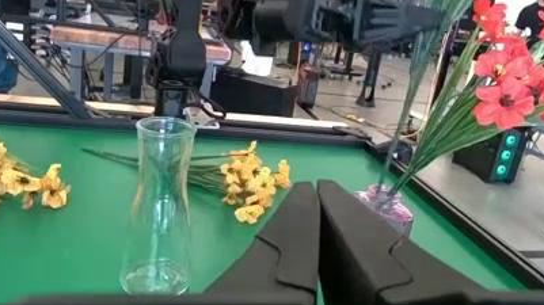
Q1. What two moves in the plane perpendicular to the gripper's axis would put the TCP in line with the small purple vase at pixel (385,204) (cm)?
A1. right by 10.7, down by 16.4

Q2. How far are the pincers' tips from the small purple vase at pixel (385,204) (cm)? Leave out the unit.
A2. 34.8

